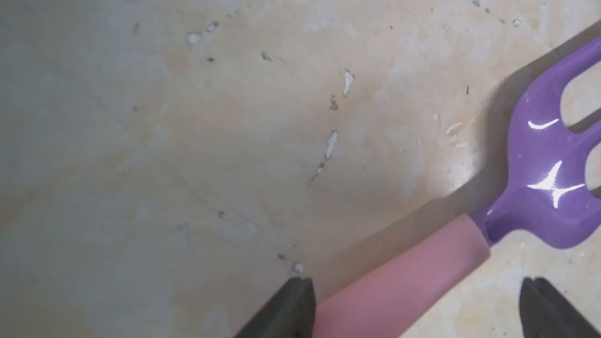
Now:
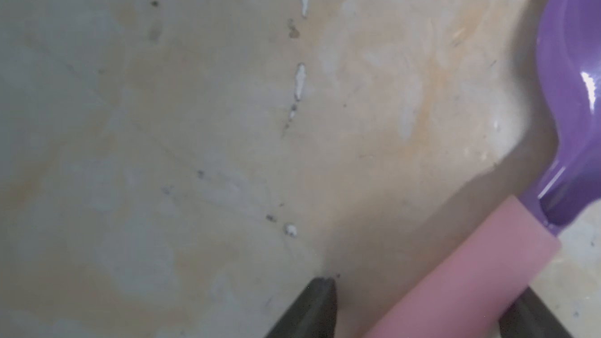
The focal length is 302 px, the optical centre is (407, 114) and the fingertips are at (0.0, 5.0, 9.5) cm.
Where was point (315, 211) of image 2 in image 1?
[323, 253]
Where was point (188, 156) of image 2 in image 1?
[211, 197]
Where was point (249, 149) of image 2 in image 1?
[274, 196]
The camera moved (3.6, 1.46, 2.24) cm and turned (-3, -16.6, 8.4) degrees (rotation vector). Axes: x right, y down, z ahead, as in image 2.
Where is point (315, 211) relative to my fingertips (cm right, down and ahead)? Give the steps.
Match in image 1: (323, 253)
Lens distortion: small
Corrected for the turn = (323, 253) rotated by (3, 16.6, -8.4) degrees = (432, 235)
Disparity in x = 432 - 315 = 117 px
Pixels from centre = 432 - 407 = 25 px
Depth = (focal length * move right - pixels from centre * move ahead) / disparity = (302 * 3.6 - 25 * 2.24) / 117 = (1087.2 - 56) / 117 = 1031.2 / 117 = 8.8 cm
Right of the camera ≈ -2.7 cm
Down from the camera ≈ 2.6 cm
Offset = (right, down, depth) - fingertips = (-2.7, 2.6, 8.8) - (0.0, 5.0, 9.5) = (-2.7, -2.4, -0.7) cm
Between the fingers? no
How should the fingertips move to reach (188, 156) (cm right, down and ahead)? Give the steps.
Match in image 1: (211, 197)
Lens distortion: small
Corrected for the turn = (211, 197) rotated by (3, 16.6, -8.4) degrees = (330, 189)
Disparity in x = 330 - 188 = 142 px
Pixels from centre = 330 - 407 = -77 px
Depth = (focal length * move right - pixels from centre * move ahead) / disparity = (302 * 3.6 - (-77) * 2.24) / 142 = (1087.2 - (-172.48)) / 142 = 1259.68 / 142 = 8.9 cm
Right of the camera ≈ -6.5 cm
Down from the camera ≈ 1.1 cm
Offset = (right, down, depth) - fingertips = (-6.5, 1.1, 8.9) - (0.0, 5.0, 9.5) = (-6.5, -3.9, -0.6) cm
Between the fingers? no
